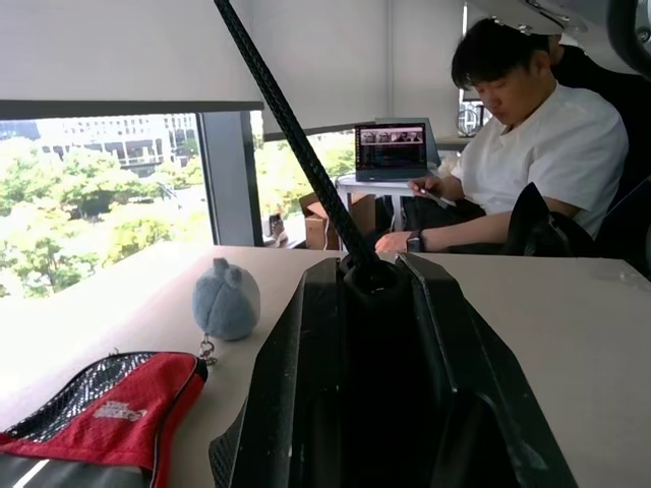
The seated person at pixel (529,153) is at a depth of 88.4 cm.
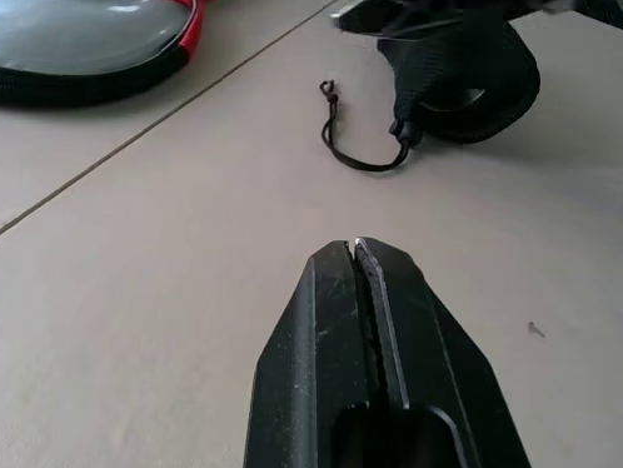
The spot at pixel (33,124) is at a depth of 22.9 cm.
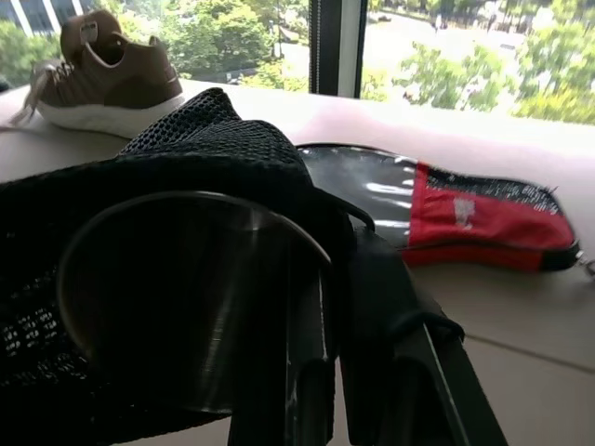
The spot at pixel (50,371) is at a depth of 9.7 cm.
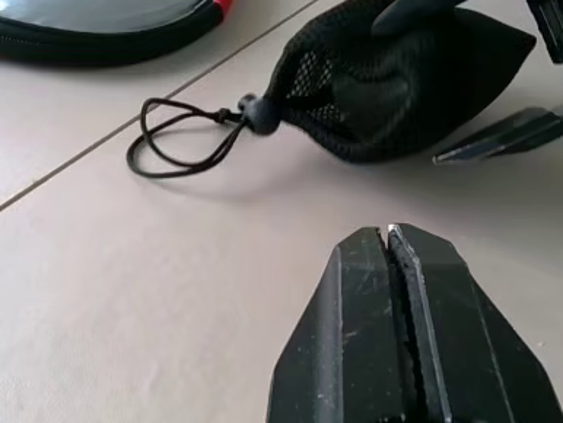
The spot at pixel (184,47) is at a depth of 30.8 cm.
